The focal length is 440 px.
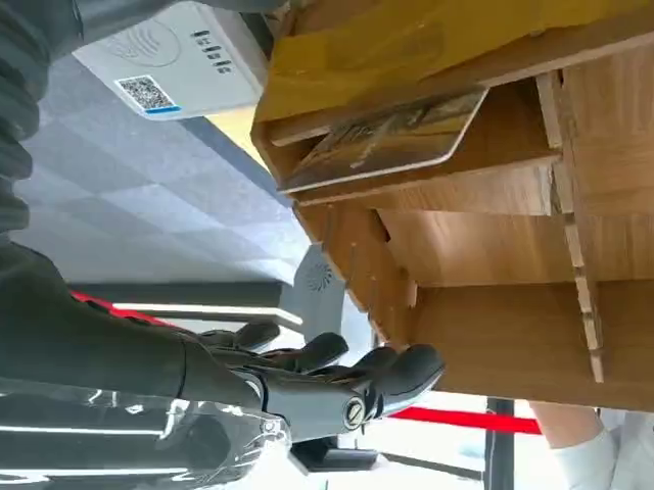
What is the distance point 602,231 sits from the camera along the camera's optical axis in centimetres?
20.0

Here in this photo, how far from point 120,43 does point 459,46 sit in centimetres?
14.0

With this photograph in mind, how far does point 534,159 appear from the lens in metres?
0.139

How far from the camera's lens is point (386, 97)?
0.143 metres

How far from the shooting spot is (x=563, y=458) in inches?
28.43

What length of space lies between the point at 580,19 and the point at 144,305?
13.336 ft

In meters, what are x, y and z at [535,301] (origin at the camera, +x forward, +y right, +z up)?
(0.234, 0.111, -0.030)

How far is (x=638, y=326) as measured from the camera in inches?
7.99

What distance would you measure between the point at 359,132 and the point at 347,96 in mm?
18

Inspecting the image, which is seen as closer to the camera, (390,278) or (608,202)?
(608,202)

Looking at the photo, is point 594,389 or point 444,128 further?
point 594,389

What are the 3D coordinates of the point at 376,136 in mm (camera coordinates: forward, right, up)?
(134, 15, 33)

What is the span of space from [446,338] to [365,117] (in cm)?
15.2

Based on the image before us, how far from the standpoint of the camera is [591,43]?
11.2 cm

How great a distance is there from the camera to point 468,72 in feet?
0.423

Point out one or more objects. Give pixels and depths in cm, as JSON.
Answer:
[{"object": "card", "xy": [383, 138], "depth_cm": 13.1}]

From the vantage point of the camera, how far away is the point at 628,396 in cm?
19.1

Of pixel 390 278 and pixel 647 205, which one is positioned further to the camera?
pixel 390 278
